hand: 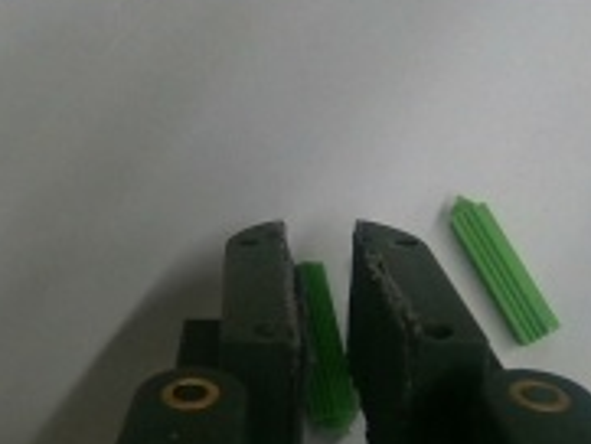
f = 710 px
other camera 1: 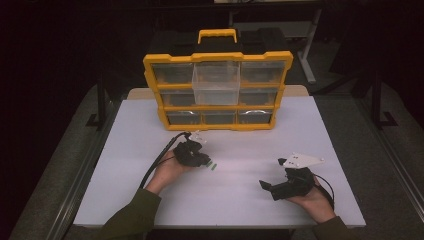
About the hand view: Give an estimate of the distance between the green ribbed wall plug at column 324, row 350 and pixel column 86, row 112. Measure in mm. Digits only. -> 64
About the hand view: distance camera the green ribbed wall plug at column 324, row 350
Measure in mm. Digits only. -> 96
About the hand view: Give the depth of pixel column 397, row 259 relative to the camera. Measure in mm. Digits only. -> 89
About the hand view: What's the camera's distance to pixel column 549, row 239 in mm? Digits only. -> 129
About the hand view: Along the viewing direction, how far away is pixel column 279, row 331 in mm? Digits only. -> 76
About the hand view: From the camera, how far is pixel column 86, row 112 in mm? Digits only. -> 127
